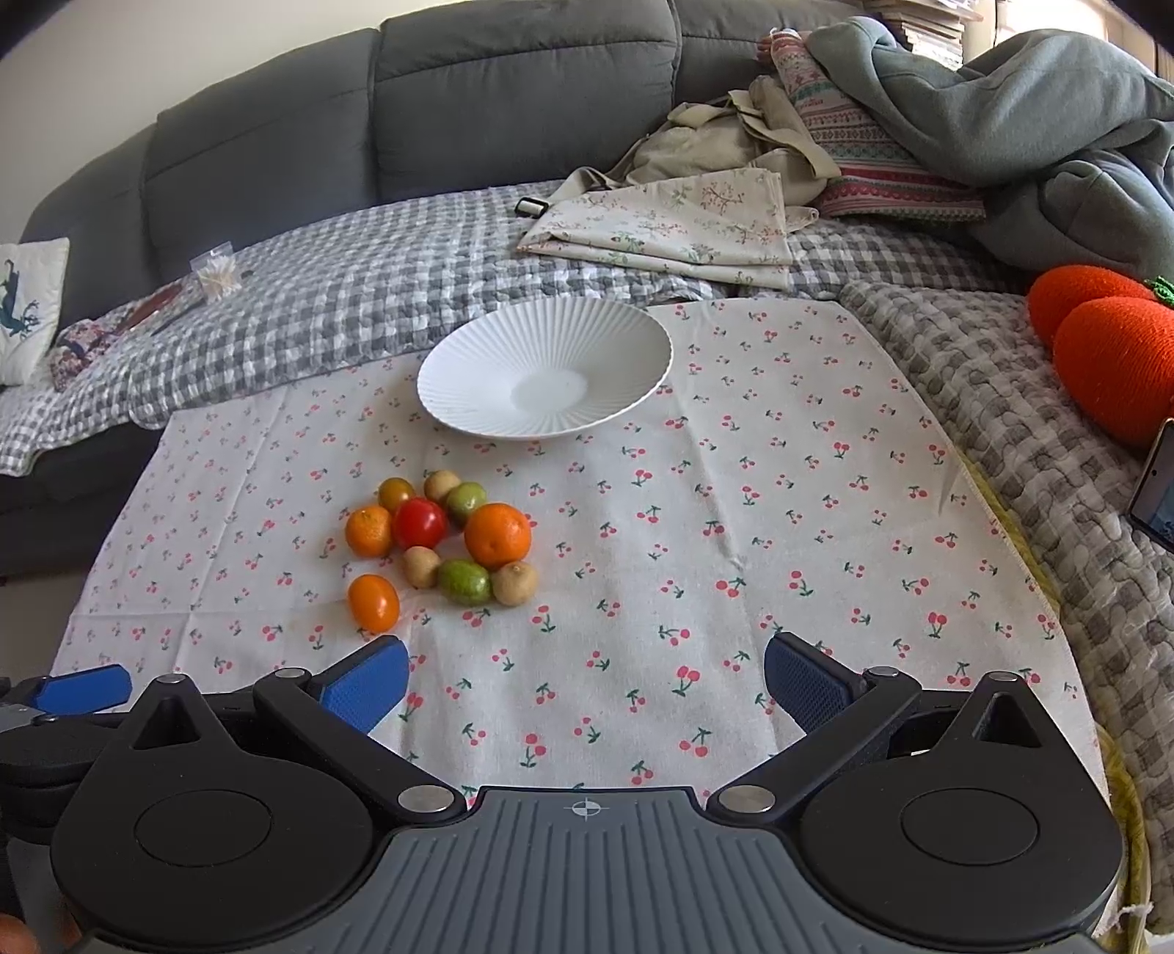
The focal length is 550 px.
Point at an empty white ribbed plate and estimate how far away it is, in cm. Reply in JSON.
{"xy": [545, 368], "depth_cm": 49.7}
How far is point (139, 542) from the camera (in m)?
0.406
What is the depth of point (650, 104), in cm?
78.7
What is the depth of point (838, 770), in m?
0.061
